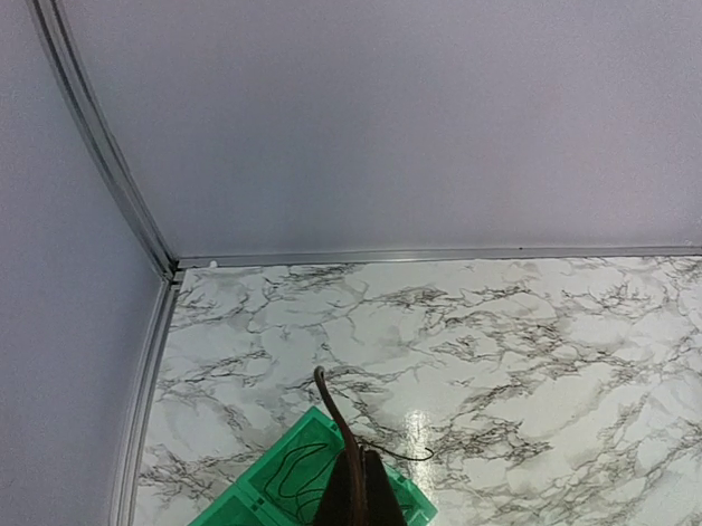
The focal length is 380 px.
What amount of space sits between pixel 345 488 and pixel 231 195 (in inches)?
20.77

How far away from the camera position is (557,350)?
49.2cm

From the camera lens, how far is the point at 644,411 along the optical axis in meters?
0.41

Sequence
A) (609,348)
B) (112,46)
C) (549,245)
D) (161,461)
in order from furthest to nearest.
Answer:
(549,245), (609,348), (161,461), (112,46)

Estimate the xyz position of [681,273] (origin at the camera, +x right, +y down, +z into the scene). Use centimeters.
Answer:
(67.4, 1.7, 56.6)

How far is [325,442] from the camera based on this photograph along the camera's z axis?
40.1 cm

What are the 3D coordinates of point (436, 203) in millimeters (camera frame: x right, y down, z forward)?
(129, -90, 556)

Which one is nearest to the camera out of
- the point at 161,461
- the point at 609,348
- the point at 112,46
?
the point at 112,46

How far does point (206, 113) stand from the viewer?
438 mm

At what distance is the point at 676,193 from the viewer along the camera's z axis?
0.51m

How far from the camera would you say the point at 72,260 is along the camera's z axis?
407 mm

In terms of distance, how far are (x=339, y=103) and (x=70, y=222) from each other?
1.261ft

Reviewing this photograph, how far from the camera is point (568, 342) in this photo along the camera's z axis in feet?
1.63

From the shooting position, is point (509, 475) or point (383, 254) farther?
point (383, 254)

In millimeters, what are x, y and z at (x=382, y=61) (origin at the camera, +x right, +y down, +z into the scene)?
(36, -231, 392)

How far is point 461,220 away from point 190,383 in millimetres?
479

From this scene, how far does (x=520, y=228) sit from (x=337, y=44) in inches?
16.41

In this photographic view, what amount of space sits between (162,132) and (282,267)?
0.29 m

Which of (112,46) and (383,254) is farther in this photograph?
(383,254)

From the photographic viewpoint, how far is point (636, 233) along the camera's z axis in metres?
0.59

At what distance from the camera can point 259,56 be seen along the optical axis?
38.4 cm

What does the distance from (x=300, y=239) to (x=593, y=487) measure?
57.5cm

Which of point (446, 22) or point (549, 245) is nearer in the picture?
point (446, 22)
